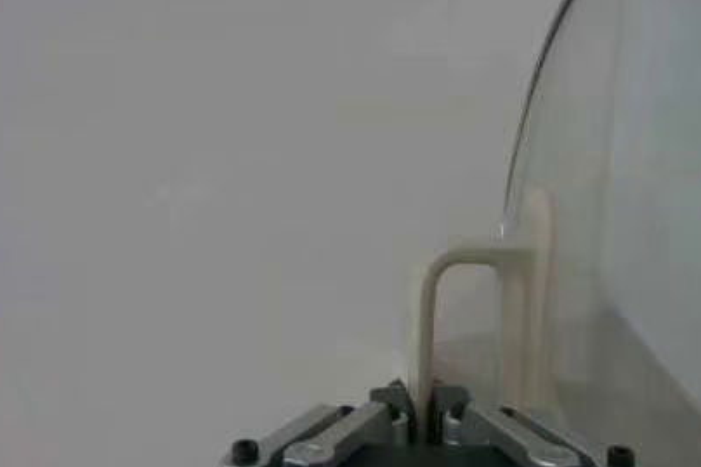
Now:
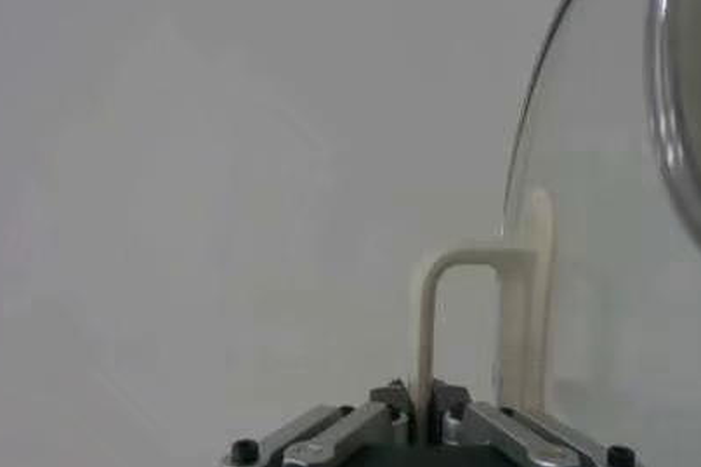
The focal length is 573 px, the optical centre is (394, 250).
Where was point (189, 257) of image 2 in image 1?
out of view
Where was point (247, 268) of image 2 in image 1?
out of view
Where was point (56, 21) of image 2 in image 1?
out of view
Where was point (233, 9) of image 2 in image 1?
out of view
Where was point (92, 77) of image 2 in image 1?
out of view
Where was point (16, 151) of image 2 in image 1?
out of view
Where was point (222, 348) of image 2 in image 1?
[56, 88]
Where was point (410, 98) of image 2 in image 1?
out of view
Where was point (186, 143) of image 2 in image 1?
out of view
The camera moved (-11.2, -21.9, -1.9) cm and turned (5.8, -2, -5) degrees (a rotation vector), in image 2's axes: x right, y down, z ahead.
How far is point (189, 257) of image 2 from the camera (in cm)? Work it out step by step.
Same point in image 1: out of view, so can't triangulate
Estimated depth: about 54.6 cm
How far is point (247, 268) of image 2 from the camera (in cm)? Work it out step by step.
Same point in image 1: out of view, so can't triangulate
Estimated depth: about 54.6 cm
